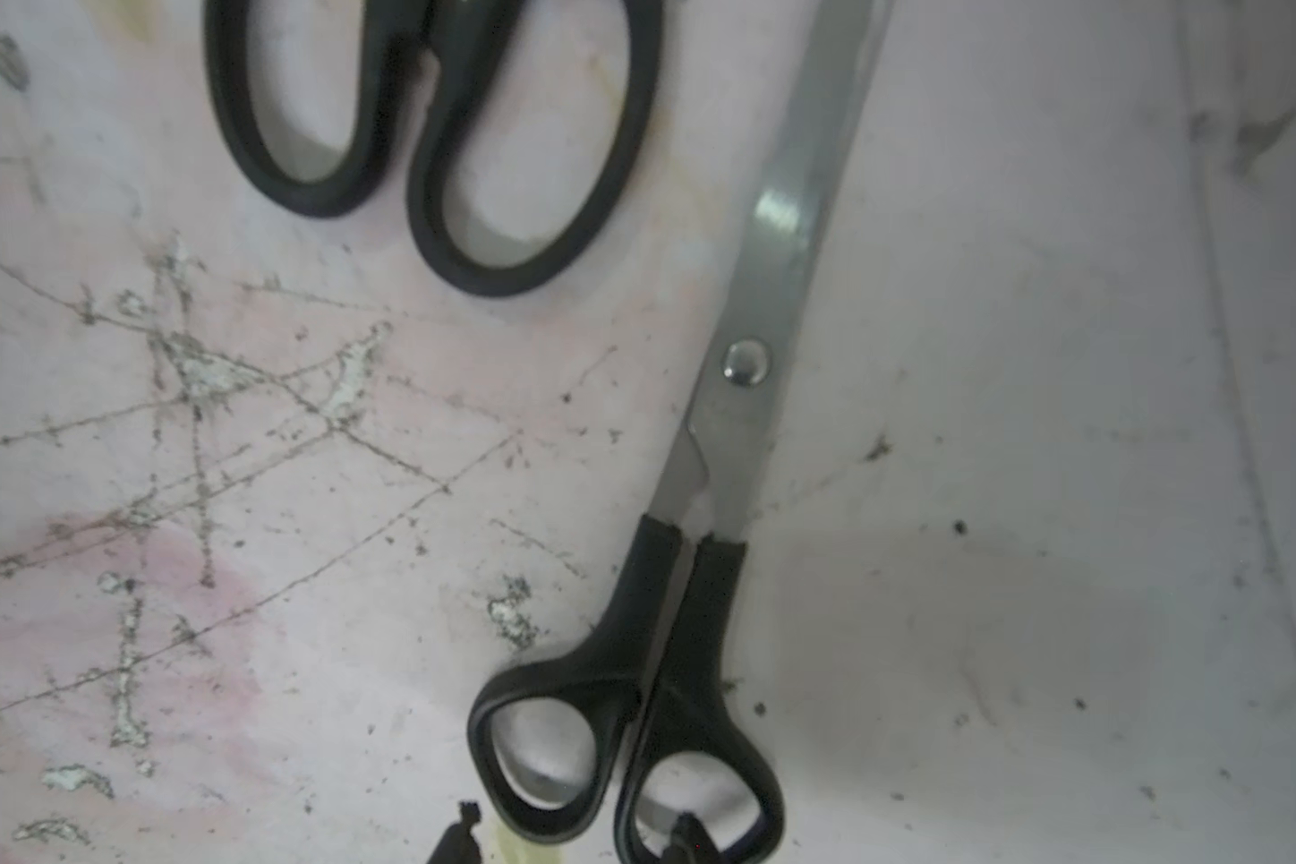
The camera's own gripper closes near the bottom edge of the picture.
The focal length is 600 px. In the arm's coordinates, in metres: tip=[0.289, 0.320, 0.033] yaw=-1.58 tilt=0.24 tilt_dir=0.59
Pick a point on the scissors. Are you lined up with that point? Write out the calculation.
Scissors: pixel (458, 19)
Going straight down, the gripper lands at: (579, 794)
Error right in the image ≈ -0.016 m
Error up in the image ≈ 0.110 m
Image right, in the arm's axes = (cos(yaw), sin(yaw)) = (cos(-1.58), sin(-1.58)) = (-0.009, -1.000)
Image up, in the arm's axes = (-sin(yaw), cos(yaw)) = (1.000, -0.009)
Move = error right · image right + error up · image up = -0.016 · (-0.009, -1.000) + 0.110 · (1.000, -0.009) = (0.110, 0.015) m
Goal = tip + move = (0.289, 0.320) + (0.110, 0.015) = (0.399, 0.335) m
Distance to move = √(0.110² + 0.015²) = 0.111 m
Lined up (within 0.02 m)? 0.111 ≥ 0.02, so no
